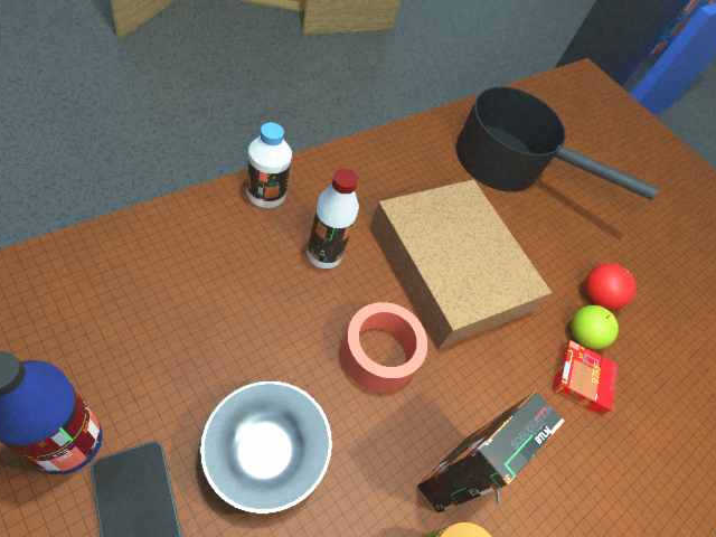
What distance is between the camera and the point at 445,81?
214.9cm

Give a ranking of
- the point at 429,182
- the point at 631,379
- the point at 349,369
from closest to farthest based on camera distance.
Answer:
the point at 349,369
the point at 631,379
the point at 429,182

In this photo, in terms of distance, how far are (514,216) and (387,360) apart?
1.219 feet

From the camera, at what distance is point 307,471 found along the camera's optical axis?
0.566m

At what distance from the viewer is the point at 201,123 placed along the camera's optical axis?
5.647 ft

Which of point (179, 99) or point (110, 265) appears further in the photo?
point (179, 99)

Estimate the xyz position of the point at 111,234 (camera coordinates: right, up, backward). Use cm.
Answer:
(-32.9, 4.6, -69.4)

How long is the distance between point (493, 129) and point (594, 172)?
22.8cm

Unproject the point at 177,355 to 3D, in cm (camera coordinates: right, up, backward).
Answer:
(-21.8, -10.5, -62.5)

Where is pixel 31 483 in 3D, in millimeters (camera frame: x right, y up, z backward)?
(-327, -217, -525)

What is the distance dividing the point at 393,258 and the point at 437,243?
7.1 cm

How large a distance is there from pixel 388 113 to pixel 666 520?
1.630 m

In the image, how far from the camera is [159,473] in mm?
545

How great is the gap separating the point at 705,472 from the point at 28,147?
1786 millimetres

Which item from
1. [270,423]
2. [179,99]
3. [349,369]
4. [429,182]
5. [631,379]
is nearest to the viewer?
[270,423]

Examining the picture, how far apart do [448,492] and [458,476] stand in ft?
0.161

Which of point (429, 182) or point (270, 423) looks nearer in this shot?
point (270, 423)

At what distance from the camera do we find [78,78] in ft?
5.613

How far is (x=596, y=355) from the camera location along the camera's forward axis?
0.724 m

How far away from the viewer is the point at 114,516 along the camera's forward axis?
517mm

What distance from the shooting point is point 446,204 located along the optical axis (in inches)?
30.37

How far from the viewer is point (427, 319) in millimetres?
706
